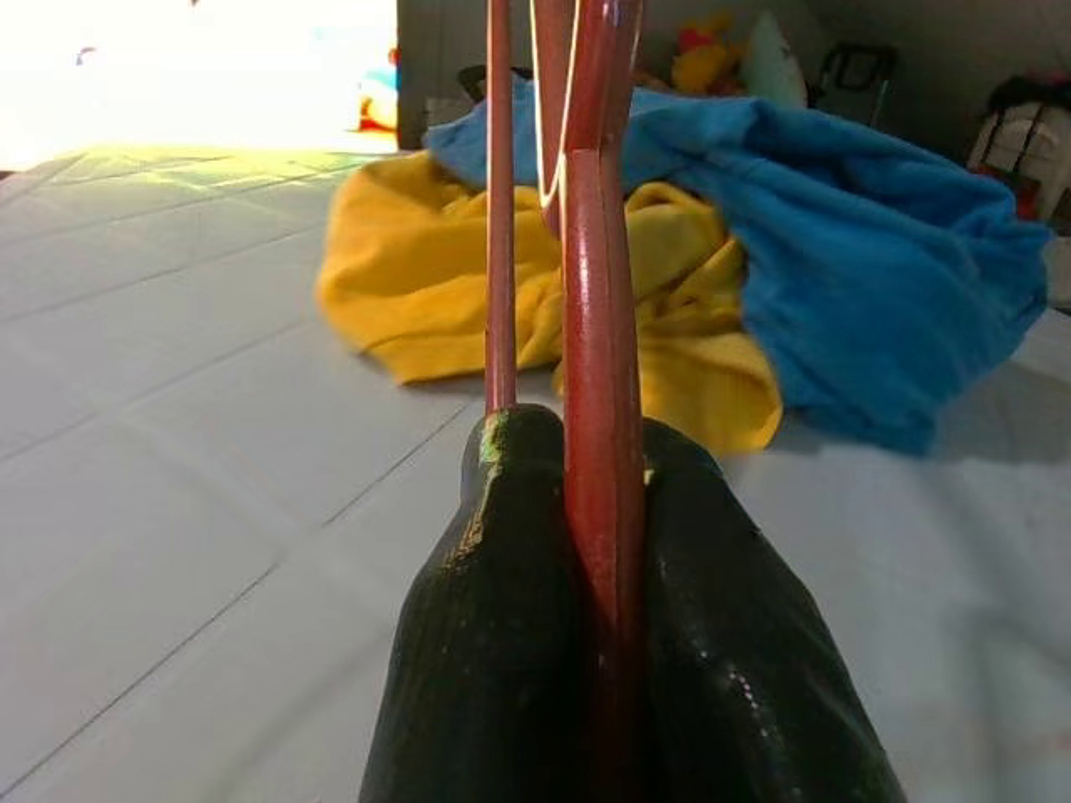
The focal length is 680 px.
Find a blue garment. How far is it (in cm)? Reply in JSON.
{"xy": [894, 288], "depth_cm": 25.5}
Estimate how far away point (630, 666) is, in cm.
6.3
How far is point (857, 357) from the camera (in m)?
0.266
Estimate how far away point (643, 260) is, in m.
0.286
